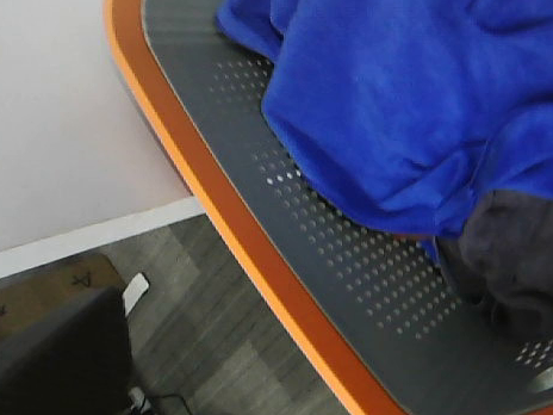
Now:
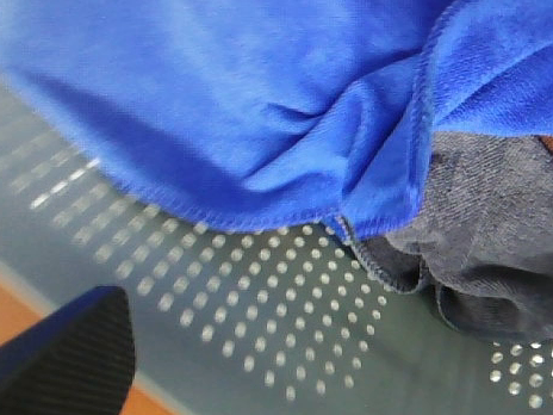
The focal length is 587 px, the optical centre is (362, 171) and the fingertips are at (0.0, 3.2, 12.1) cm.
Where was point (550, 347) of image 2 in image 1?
out of view
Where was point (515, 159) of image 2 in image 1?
out of view
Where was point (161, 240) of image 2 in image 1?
[324, 220]
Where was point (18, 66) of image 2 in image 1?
[274, 112]
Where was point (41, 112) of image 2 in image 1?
[279, 137]
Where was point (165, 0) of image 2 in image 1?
[359, 90]
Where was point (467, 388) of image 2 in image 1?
[495, 368]
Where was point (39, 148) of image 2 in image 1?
[275, 156]
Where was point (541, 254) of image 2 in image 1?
out of view
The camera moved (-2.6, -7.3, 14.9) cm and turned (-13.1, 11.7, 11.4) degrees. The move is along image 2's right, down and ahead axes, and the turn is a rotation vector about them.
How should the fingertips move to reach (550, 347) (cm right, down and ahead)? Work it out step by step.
Same point in image 1: out of view, so can't triangulate
Depth ≈ 24.8 cm
Right of the camera = (x − centre x) × depth ÷ focal length = (550 − 362) × 24.8 ÷ 587 = 7.9 cm
Down from the camera = (y − centre y) × depth ÷ focal length = (347 − 171) × 24.8 ÷ 587 = 7.4 cm
From the fingertips = (right, down, depth) − fingertips = (7.9, 7.4, 24.8) − (0.0, 3.2, 12.1) = (7.9, 4.2, 12.7) cm
Is that point where the fingertips would close? no
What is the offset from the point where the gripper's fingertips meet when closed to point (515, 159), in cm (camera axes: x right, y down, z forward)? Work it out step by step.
Same point in image 1: out of view, so can't triangulate
Depth ≈ 24.9 cm
Right of the camera = (x − centre x) × depth ÷ focal length = (515 − 362) × 24.9 ÷ 587 = 6.5 cm
Down from the camera = (y − centre y) × depth ÷ focal length = (159 − 171) × 24.9 ÷ 587 = -0.5 cm
From the fingertips = (right, down, depth) − fingertips = (6.5, -0.5, 24.9) − (0.0, 3.2, 12.1) = (6.5, -3.7, 12.8) cm
Is that point where the fingertips would close? no
